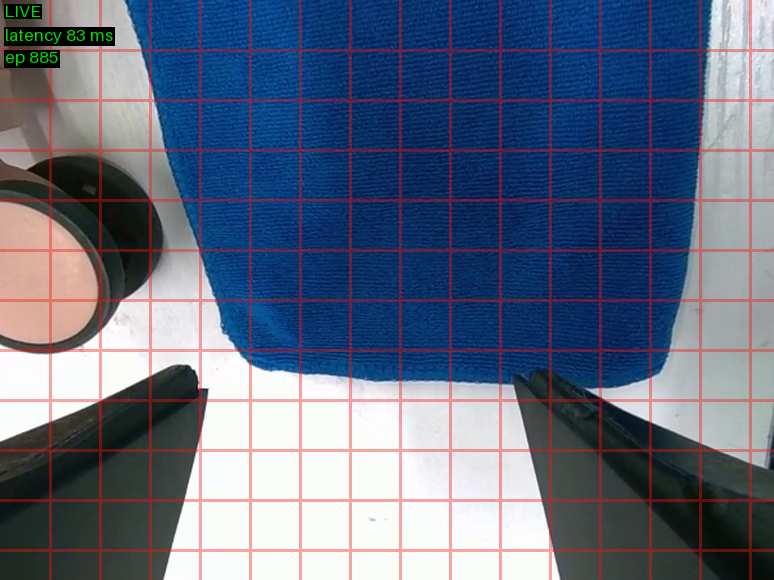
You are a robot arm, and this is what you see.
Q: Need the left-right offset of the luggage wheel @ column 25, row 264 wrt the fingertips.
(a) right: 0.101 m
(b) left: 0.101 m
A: (b)
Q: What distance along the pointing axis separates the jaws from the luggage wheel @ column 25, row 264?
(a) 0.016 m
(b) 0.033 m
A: (b)
